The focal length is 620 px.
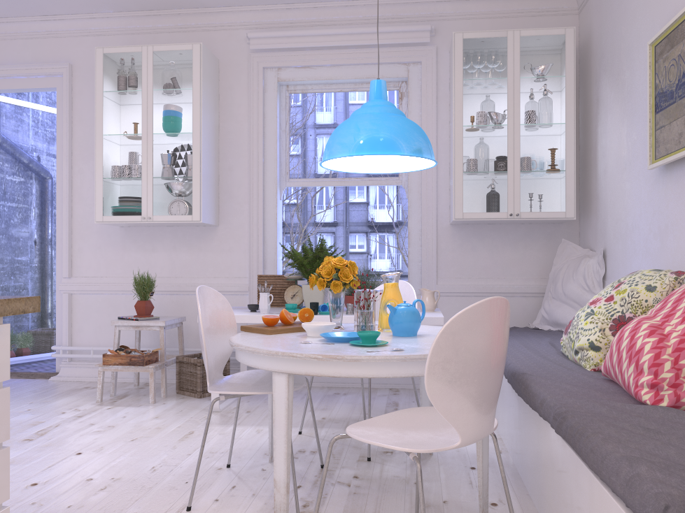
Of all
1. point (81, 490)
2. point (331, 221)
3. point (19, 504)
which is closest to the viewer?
point (19, 504)

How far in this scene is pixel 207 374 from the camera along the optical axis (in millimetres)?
2478

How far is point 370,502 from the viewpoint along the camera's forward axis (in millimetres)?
2413

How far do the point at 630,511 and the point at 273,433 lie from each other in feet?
3.99

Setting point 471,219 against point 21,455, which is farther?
point 471,219

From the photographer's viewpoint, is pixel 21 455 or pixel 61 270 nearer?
pixel 21 455

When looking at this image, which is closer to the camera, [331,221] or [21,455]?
[21,455]

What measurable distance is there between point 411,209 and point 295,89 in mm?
1340

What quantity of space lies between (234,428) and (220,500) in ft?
1.36

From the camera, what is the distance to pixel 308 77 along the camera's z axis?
4.86 m

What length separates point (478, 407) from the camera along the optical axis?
168 centimetres

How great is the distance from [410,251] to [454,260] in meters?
0.34

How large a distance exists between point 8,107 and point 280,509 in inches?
196

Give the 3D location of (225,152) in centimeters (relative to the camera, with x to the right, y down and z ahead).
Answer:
(-92, -82, 489)

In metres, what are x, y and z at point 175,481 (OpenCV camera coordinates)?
(-0.71, 0.97, 2.65)

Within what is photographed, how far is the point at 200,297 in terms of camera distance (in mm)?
2555

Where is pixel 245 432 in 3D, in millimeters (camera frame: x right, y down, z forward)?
(-533, 975, 3418)

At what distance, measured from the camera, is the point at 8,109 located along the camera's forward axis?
18.5 ft

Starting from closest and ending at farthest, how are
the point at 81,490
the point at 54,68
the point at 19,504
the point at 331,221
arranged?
the point at 19,504
the point at 81,490
the point at 54,68
the point at 331,221

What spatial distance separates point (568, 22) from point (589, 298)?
6.87 feet

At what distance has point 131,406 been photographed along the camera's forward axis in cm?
406

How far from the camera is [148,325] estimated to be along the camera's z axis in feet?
14.2

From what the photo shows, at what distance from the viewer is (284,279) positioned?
14.8 ft
